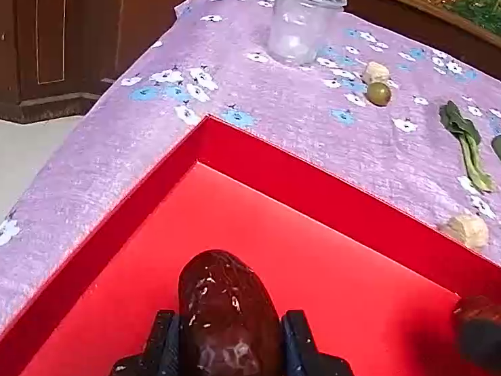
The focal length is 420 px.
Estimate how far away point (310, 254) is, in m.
0.222
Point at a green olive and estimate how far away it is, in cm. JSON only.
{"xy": [377, 94], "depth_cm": 38.8}
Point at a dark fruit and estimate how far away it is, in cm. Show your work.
Location: (230, 327)
Edge pixels: (179, 334), (281, 334)
Size in pixels = 281 - 179 = 102 px
True size ≈ 2.7 cm
Distance = focal length * true size / size in pixels = 420 * 2.7 / 102 = 11.1 cm
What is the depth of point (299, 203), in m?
0.239
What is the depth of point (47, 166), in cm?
24.3
